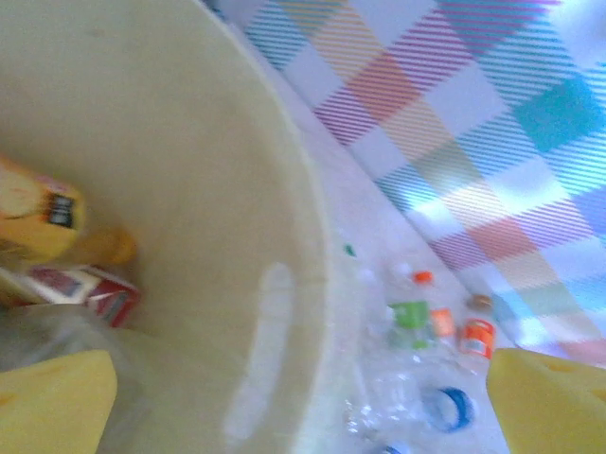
Query: Taking depth into account, what's the distance between the spot at <601, 143> and the bin at pixel <189, 142>, in millimeters? Leave out the unit.
Result: 553
Query: How far does the camera sit from the spot at <388, 180>, in millimeters? Leave out the unit.
Result: 695
Query: What distance separates the spot at <276, 178> from the orange bottle at pixel <38, 222>, in millimeters? Leave out the unit.
Result: 166
